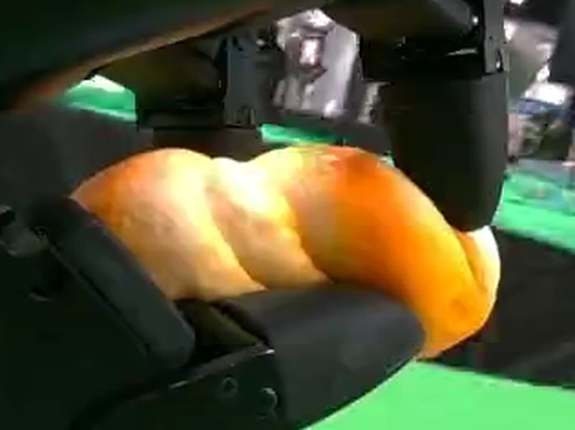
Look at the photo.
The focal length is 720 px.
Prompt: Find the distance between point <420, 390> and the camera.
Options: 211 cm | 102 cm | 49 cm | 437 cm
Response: 49 cm

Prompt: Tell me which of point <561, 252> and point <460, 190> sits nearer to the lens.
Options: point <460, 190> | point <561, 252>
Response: point <460, 190>

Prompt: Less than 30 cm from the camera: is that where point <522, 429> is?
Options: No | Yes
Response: No

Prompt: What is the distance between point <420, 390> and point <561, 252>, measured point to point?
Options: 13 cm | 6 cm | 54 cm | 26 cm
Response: 54 cm

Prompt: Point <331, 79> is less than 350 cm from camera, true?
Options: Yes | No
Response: Yes

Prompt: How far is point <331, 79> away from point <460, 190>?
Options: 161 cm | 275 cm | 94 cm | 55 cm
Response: 161 cm

